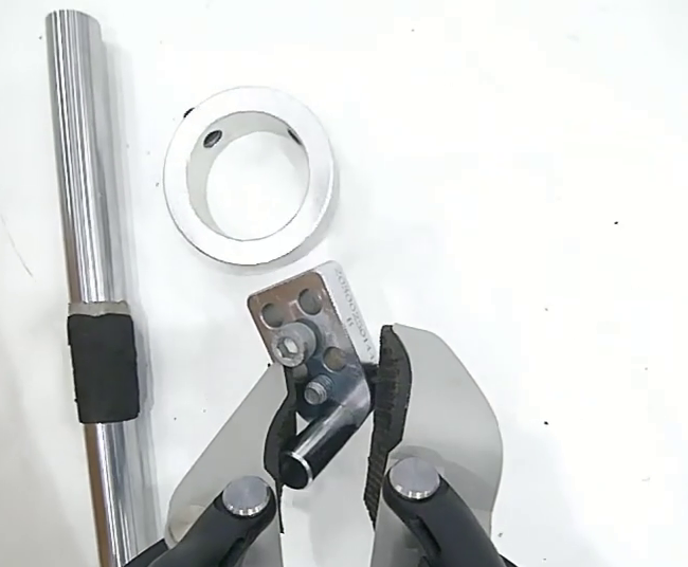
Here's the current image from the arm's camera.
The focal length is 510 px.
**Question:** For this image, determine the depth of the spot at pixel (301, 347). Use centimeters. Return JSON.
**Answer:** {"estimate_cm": 12.6}

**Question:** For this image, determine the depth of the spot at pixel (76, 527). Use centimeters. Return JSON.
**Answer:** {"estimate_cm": 16.5}

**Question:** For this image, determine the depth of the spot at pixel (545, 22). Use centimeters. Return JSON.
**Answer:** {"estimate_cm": 15.7}

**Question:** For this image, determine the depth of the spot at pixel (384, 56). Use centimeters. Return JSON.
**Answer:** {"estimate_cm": 16.2}

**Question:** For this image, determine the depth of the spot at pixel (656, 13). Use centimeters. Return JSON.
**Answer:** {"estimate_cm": 15.3}

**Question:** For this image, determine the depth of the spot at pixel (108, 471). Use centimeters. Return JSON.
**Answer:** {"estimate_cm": 15.0}

